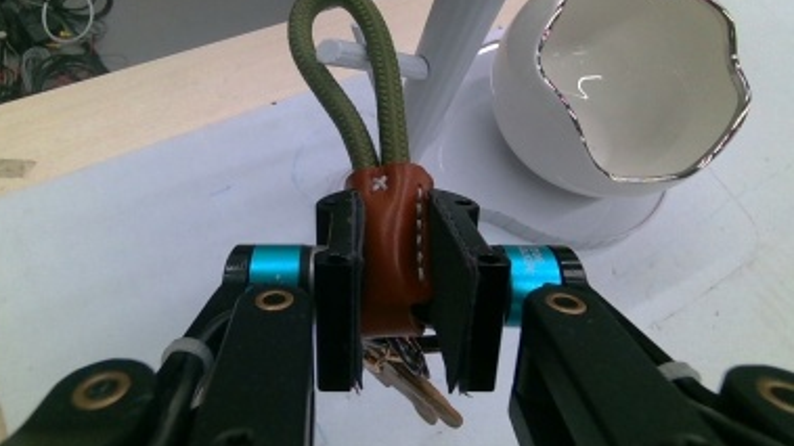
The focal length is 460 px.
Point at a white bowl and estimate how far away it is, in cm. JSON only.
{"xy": [619, 84], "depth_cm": 29.5}
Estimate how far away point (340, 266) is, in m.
0.074
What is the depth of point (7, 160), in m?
0.287
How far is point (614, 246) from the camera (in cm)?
30.0
